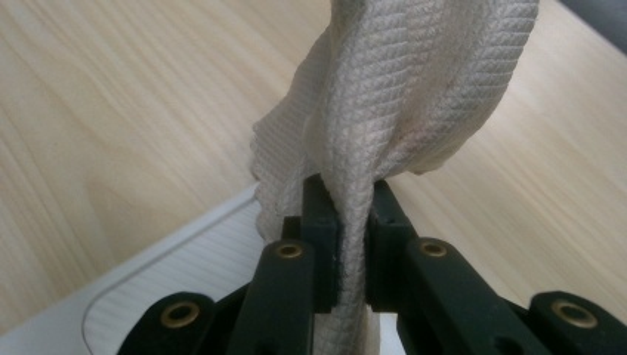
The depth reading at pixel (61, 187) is 14.8 cm.
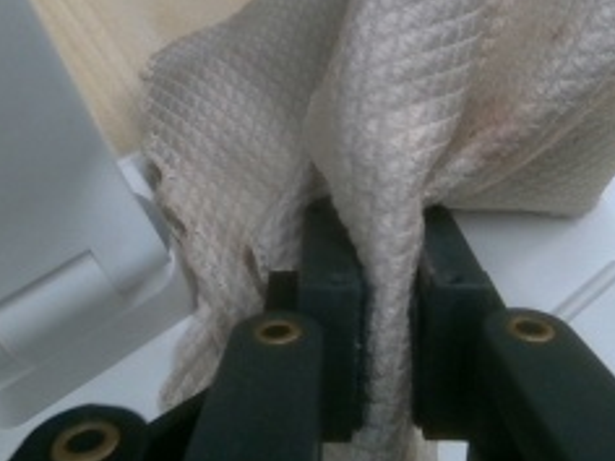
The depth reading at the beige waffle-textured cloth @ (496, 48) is 8.2 cm.
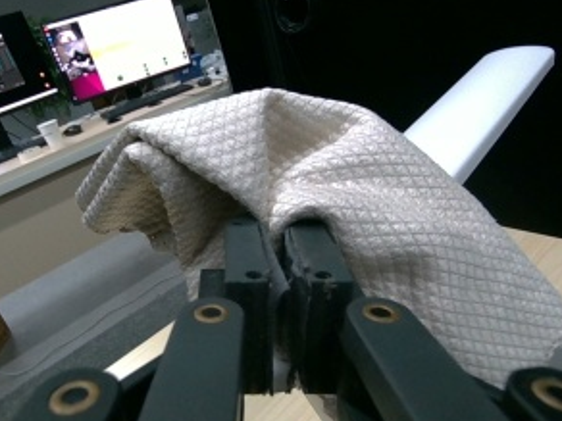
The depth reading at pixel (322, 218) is 9.8 cm.
